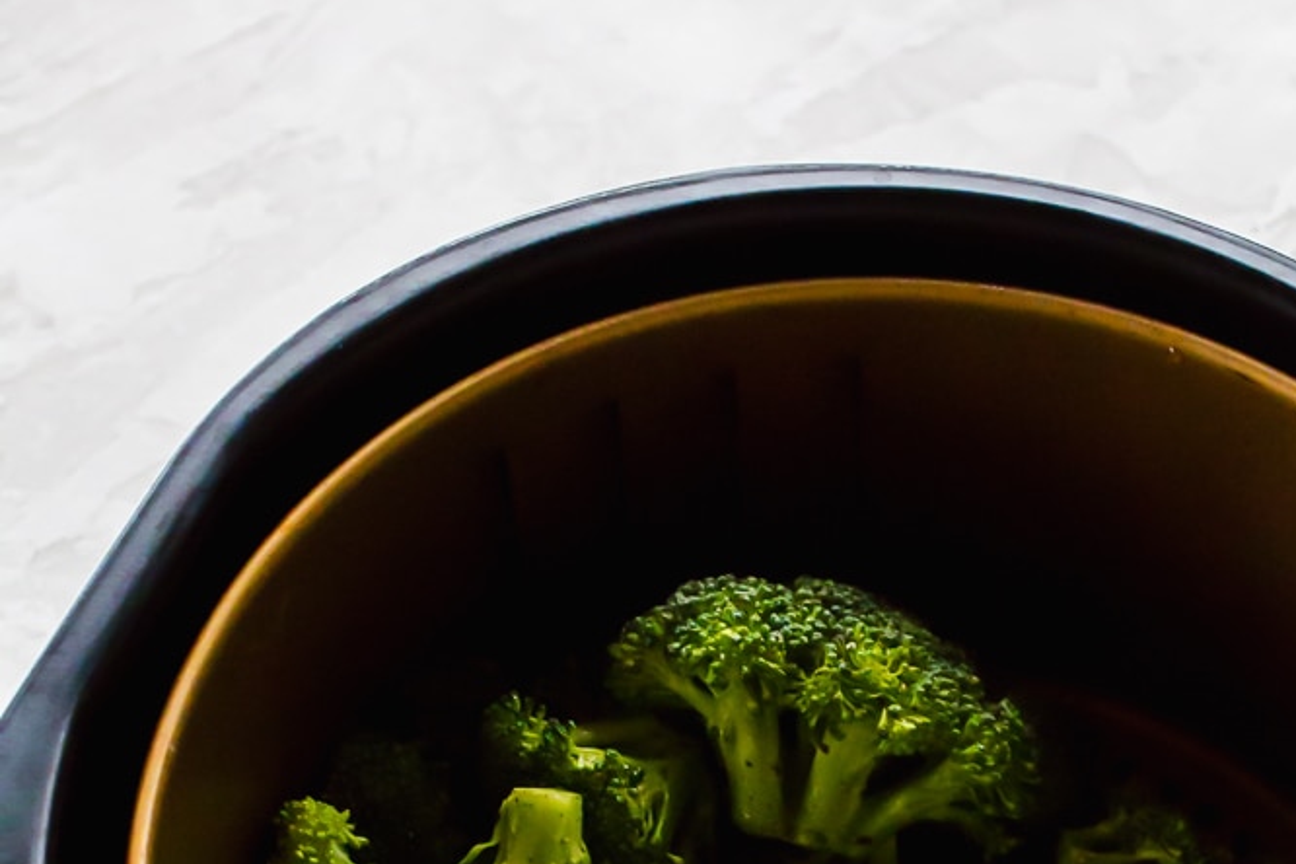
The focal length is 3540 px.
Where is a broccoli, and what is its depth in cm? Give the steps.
Pixel: (831, 711)
Edge pixels: (631, 621), (1028, 800)
Apparent size = √((1028 - 631)² + (800 - 621)²) = 435 px
Actual size ≈ 7.2 cm
Distance = focal length × actual size / apparent size = 3540 × 7.2 / 435 = 58.6 cm
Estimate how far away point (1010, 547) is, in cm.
63.0
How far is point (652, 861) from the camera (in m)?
0.58
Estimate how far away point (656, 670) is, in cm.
58.8
